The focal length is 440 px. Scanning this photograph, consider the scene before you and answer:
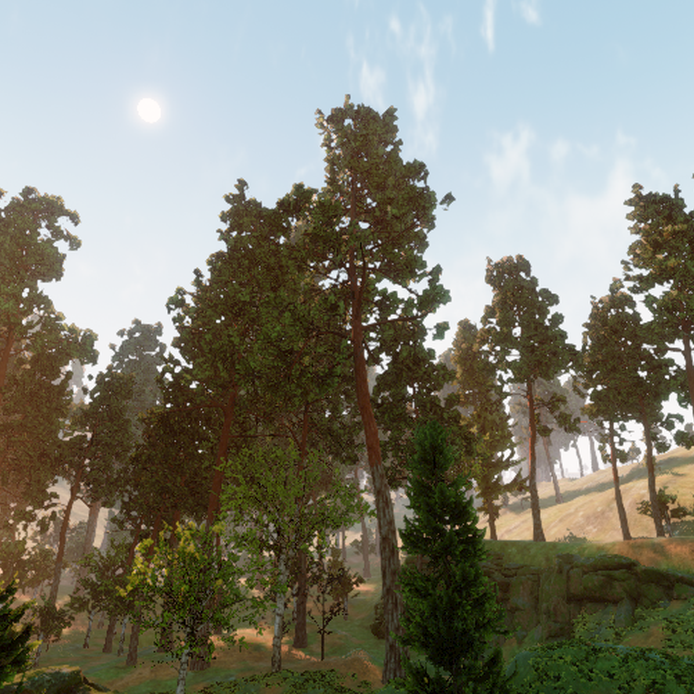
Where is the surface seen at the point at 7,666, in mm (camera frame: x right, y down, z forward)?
(-9759, 9199, 12427)

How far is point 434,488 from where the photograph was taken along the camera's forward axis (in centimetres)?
1992

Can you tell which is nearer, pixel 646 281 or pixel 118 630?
pixel 646 281

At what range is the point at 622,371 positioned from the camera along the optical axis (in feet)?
139

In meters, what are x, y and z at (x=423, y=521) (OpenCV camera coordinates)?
(3.34, 7.71, 19.46)

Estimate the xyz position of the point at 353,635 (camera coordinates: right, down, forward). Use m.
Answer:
(0.65, 28.51, 43.32)

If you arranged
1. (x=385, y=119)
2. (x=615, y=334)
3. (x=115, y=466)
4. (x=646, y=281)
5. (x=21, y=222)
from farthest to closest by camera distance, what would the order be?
(x=115, y=466)
(x=21, y=222)
(x=385, y=119)
(x=615, y=334)
(x=646, y=281)

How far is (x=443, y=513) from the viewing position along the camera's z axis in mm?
20653

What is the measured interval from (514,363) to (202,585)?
34.5 meters

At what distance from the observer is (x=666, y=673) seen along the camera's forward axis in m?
18.6

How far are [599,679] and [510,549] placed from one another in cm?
2103

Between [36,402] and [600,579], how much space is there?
5644 centimetres

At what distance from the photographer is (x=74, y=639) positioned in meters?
47.0

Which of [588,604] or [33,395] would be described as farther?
[33,395]

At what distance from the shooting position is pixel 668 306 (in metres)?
35.6

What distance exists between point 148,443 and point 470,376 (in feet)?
135

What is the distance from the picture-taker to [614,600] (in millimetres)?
29472

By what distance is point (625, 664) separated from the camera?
64.6 feet

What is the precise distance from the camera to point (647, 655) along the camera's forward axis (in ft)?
66.9

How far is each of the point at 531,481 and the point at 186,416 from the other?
34.4m

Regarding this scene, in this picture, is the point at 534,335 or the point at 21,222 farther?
the point at 21,222

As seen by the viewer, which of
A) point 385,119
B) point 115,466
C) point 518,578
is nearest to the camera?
point 518,578

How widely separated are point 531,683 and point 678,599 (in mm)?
12879
